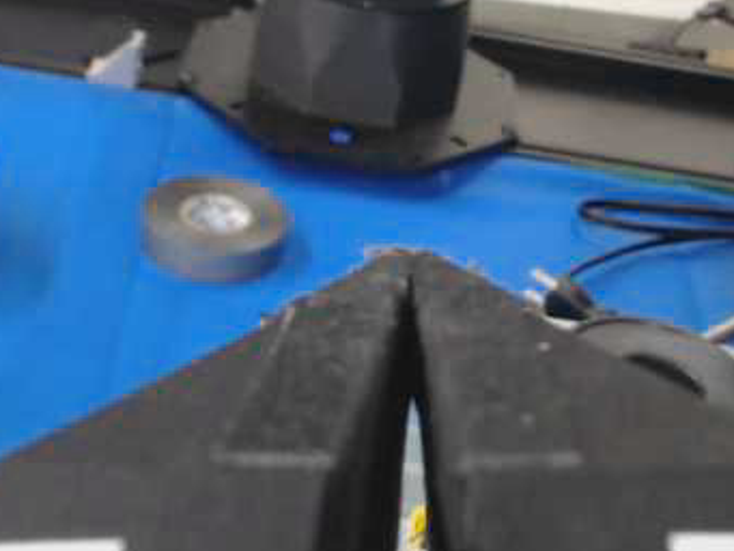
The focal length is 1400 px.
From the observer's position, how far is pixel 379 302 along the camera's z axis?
0.134 metres

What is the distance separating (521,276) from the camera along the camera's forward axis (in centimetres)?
70.5

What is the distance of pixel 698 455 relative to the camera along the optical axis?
0.092 metres

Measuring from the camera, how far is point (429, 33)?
764 millimetres

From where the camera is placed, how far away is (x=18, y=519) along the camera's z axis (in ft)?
0.274

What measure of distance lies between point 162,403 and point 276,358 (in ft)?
0.044

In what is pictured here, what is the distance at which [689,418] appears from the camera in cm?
9.9

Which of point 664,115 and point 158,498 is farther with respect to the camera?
point 664,115

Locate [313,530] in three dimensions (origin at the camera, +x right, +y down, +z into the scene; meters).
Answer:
(-0.003, 0.015, 0.084)

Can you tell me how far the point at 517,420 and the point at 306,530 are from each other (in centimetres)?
2.1

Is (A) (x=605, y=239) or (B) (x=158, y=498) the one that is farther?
(A) (x=605, y=239)

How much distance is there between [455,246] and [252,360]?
61.5 centimetres

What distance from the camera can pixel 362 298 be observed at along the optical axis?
5.25 inches

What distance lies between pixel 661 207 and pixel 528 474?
0.706 metres

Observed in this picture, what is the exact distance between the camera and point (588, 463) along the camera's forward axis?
9.0cm

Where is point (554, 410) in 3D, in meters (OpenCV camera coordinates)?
(0.014, 0.010, 0.101)

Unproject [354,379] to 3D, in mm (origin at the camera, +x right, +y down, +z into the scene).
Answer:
(-1, 8, 108)

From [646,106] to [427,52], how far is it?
0.697ft

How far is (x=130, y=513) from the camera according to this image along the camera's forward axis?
8.4cm

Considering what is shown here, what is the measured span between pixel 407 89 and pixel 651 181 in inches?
6.15
